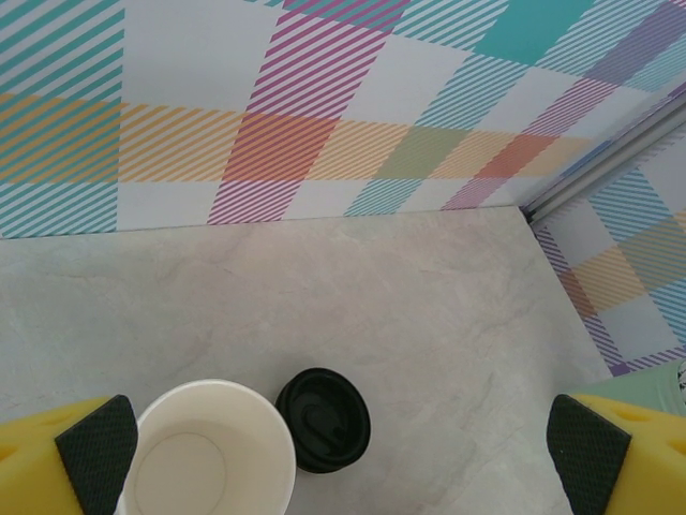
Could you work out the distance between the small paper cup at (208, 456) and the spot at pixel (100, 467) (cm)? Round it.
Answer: about 25 cm
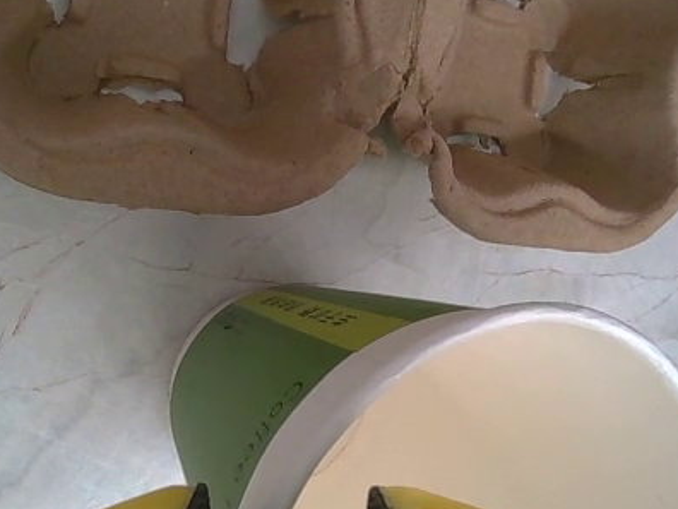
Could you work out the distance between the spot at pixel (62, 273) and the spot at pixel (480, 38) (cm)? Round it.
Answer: about 14 cm
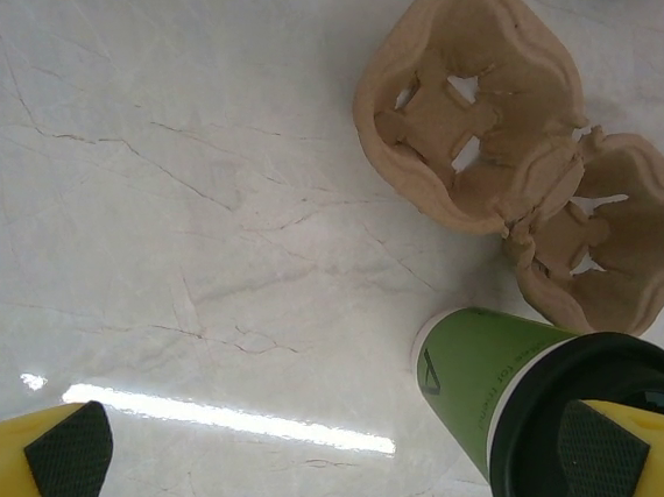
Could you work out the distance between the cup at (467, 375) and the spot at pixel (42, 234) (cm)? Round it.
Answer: about 20 cm
